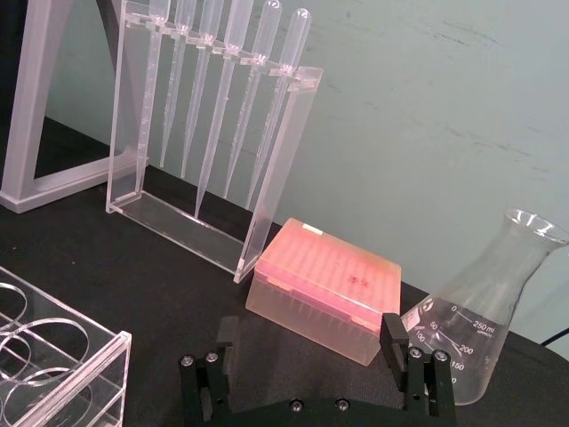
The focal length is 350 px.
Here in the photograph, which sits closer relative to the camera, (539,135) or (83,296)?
(83,296)

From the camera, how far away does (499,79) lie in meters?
0.52

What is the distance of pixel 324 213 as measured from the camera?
72.2 centimetres

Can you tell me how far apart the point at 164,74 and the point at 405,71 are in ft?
1.55

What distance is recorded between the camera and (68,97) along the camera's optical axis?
32.78 inches

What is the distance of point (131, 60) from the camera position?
280 mm

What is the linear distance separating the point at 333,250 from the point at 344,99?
0.40 m

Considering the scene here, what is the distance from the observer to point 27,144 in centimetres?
28.6

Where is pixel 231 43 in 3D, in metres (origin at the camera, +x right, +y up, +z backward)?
(-0.039, 0.126, -0.257)

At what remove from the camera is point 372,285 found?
284mm

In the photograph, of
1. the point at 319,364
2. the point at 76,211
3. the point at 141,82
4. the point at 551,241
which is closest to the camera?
the point at 551,241

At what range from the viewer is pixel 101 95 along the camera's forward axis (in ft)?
2.62

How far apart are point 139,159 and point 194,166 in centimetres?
46.6

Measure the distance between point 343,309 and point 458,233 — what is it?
0.46 m

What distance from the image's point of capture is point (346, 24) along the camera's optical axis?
575 mm

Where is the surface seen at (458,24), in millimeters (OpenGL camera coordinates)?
(261, 285, -520)

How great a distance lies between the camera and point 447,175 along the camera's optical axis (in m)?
0.60

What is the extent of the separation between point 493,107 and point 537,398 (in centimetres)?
41.5

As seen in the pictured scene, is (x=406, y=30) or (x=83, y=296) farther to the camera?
(x=406, y=30)

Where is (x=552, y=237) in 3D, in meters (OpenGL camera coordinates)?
(0.169, -0.014, -0.218)

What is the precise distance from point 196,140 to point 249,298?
21.90 inches

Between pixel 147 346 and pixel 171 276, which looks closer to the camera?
pixel 147 346

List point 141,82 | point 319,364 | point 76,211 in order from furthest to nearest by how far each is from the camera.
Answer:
point 76,211 → point 141,82 → point 319,364
